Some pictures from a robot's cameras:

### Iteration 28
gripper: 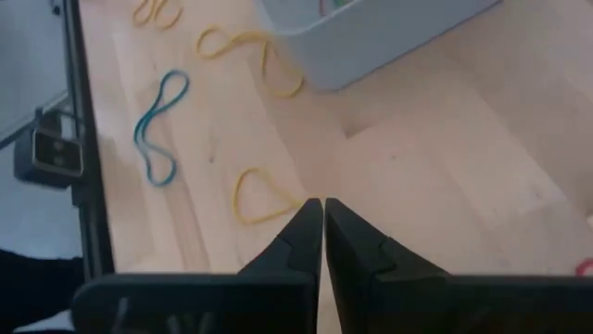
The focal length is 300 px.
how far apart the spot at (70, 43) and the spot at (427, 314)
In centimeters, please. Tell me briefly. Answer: About 50.7 cm apart.
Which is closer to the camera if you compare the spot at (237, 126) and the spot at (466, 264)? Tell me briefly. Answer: the spot at (466, 264)
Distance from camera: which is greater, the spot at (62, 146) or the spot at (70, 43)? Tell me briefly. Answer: Farther: the spot at (70, 43)

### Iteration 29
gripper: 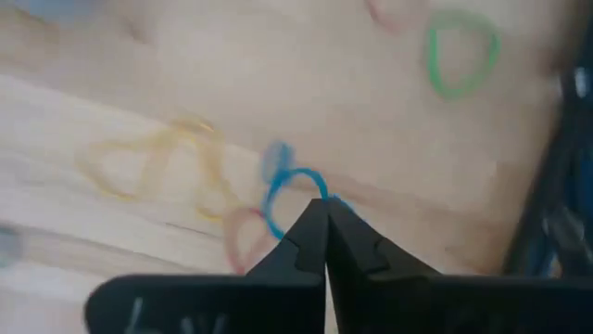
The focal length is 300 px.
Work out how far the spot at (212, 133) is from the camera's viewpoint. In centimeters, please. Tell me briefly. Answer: Somewhere near 20.7 cm.
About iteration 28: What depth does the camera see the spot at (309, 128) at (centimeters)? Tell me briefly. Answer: Looks like 24.4 cm.
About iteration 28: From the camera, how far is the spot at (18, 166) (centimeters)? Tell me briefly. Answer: Close to 26.0 cm.
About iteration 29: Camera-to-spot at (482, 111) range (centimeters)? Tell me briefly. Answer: I'd say 22.2 cm.
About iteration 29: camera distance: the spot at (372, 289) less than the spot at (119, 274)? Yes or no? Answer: yes
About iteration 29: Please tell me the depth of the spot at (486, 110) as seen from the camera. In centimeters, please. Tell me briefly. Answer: I'd estimate 22.2 cm.
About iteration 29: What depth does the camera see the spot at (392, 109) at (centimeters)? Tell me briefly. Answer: Maybe 21.7 cm.
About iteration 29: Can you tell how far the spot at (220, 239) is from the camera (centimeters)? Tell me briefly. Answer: 21.4 cm.
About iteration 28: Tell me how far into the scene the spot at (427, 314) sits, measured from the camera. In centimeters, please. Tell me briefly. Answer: Somewhere near 4.3 cm.
